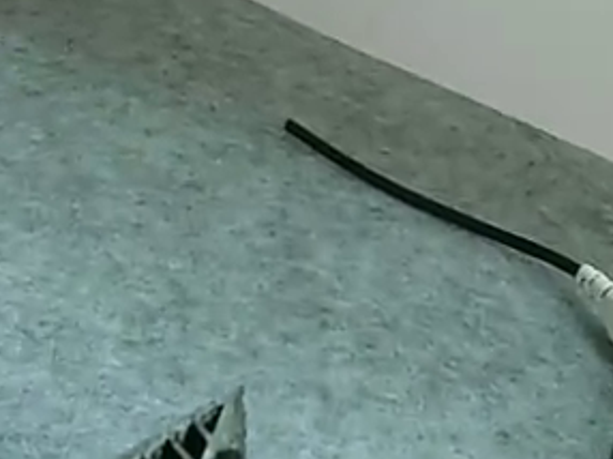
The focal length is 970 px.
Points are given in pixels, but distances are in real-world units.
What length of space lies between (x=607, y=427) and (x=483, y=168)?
139mm

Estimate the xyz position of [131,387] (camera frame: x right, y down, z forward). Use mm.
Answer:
(-48, 43, 263)

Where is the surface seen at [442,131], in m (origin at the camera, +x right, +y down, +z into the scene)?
(0.059, -0.042, 0.426)

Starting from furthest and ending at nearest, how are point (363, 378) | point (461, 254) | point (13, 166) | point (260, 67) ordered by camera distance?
point (260, 67), point (461, 254), point (13, 166), point (363, 378)

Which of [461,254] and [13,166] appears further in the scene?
[461,254]

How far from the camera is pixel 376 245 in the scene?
0.347 metres

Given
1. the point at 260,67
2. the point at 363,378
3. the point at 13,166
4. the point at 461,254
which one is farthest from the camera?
the point at 260,67

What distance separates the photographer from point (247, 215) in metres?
0.339

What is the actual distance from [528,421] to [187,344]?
109 mm

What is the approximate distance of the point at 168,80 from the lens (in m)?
0.392

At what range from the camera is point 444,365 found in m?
0.308

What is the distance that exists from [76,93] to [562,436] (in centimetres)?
21.3

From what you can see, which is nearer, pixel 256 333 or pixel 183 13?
pixel 256 333

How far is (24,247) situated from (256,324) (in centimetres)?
7.4

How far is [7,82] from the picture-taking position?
0.358 metres

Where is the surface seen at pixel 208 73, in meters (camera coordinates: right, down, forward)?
(-0.041, -0.064, 0.406)

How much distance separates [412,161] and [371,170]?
0.029 meters

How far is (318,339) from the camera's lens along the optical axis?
0.986 ft

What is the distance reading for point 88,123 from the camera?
0.353m

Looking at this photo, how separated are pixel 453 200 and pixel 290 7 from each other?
0.142 meters

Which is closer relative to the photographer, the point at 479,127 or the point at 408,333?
the point at 408,333

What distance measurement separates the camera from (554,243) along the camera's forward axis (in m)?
0.384

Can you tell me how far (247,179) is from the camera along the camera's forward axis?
356 mm
